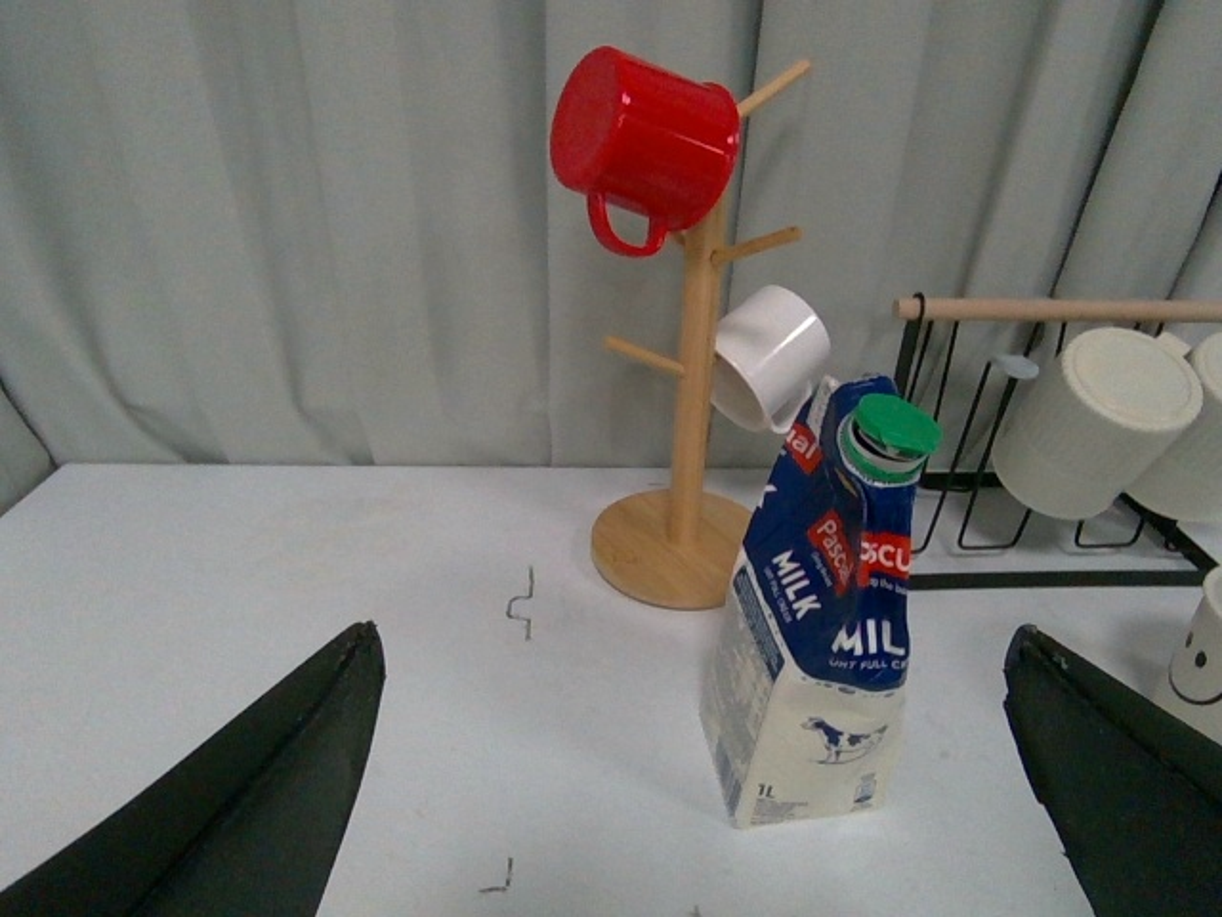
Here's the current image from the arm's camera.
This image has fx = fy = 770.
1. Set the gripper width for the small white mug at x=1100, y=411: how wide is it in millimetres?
Something like 79 mm.
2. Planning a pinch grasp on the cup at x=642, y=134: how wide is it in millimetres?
Around 91 mm across.
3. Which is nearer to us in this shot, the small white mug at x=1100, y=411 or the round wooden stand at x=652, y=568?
It's the small white mug.
